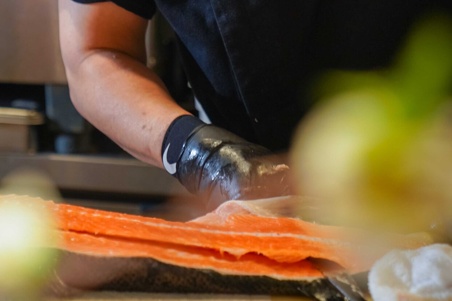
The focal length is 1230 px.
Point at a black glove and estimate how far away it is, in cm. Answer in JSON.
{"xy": [220, 163], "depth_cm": 119.9}
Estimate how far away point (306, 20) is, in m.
1.317
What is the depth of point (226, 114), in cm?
142.2
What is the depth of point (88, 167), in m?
1.589
